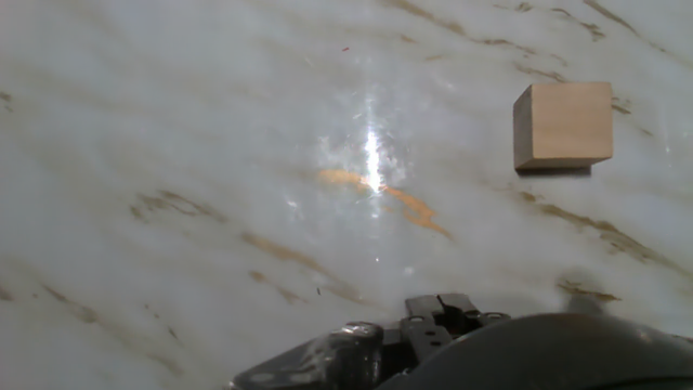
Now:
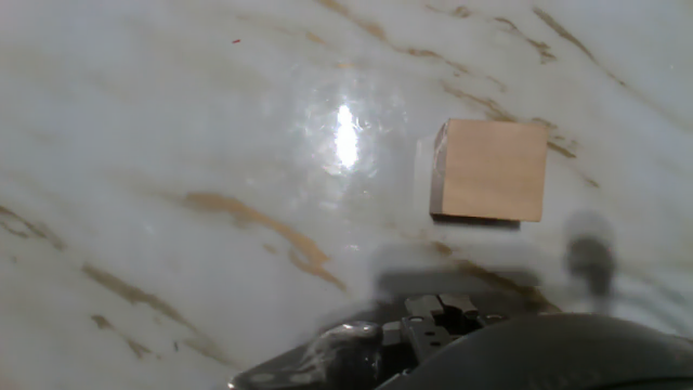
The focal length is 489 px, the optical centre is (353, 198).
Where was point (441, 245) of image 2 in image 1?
[527, 194]
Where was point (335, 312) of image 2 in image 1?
[444, 255]
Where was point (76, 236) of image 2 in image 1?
[234, 211]
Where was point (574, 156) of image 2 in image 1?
[629, 112]
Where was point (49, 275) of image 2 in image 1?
[215, 244]
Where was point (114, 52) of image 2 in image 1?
[252, 67]
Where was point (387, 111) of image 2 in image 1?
[471, 90]
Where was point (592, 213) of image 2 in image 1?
[651, 157]
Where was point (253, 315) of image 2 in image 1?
[379, 263]
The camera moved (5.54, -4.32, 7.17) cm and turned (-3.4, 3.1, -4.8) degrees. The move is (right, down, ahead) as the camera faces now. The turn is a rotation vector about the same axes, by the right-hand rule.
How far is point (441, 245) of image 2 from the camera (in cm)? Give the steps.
In image 1: (527, 194)
Lens distortion: small
With the camera's turn undone = (527, 194) rotated by (3.4, -3.1, 4.8) degrees = (499, 179)
Shift in y = 179 - 245 = -66 px
Pixels from centre = 179 - 198 = -19 px
Depth = (focal length · move down - pixels from centre · move ahead) / shift = (489 · (-4.32) - (-19) · 7.17) / (-66) = (-2112.48 - (-136.23)) / (-66) = -1976.25 / (-66) = 29.9 cm
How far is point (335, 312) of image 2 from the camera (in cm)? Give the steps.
In image 1: (444, 255)
Lens distortion: small
With the camera's turn undone = (444, 255) rotated by (3.4, -3.1, 4.8) degrees = (413, 232)
Shift in y = 232 - 312 = -80 px
Pixels from centre = 232 - 198 = 34 px
Depth = (focal length · move down - pixels from centre · move ahead) / shift = (489 · (-4.32) - 34 · 7.17) / (-80) = (-2112.48 - 243.78) / (-80) = -2356.26 / (-80) = 29.5 cm
